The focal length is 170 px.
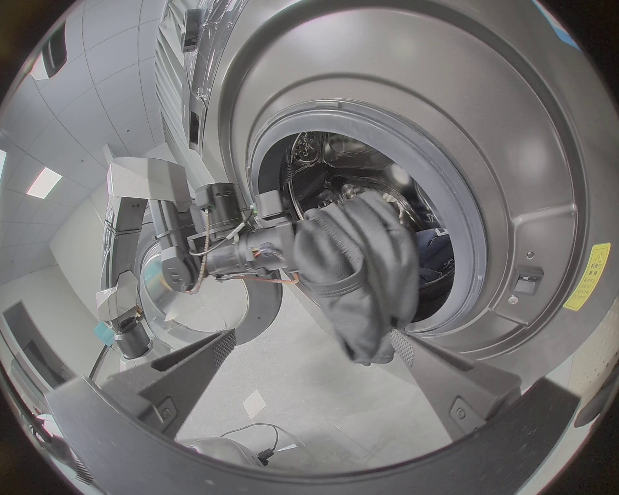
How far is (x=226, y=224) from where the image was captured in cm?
18.4

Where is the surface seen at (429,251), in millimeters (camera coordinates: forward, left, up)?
(293, -239, -10)

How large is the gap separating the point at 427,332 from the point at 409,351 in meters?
0.135

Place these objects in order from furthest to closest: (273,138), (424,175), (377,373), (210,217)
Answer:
(377,373), (210,217), (273,138), (424,175)

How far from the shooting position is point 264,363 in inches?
24.69

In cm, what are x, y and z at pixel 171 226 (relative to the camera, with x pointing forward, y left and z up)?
(17.9, 18.1, 2.7)

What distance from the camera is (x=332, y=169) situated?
1.609 ft

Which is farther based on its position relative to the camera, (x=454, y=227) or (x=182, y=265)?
(x=182, y=265)

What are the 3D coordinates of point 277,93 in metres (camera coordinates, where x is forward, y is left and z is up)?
(0.110, 0.028, 0.131)

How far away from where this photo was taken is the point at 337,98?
0.085m

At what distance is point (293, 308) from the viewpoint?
0.850 metres

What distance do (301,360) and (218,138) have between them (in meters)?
0.722

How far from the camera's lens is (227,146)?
0.218 meters

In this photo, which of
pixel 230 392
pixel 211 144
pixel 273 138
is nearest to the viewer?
pixel 273 138

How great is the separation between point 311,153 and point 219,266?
1.362ft

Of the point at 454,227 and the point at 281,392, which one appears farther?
the point at 281,392

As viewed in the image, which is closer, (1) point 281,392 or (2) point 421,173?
(2) point 421,173

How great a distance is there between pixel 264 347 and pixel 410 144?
877 mm

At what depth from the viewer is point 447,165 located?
0.225ft

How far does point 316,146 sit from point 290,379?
0.803m

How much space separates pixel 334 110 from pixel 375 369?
0.616 m

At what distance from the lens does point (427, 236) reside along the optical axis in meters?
0.305

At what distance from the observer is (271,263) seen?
187 mm
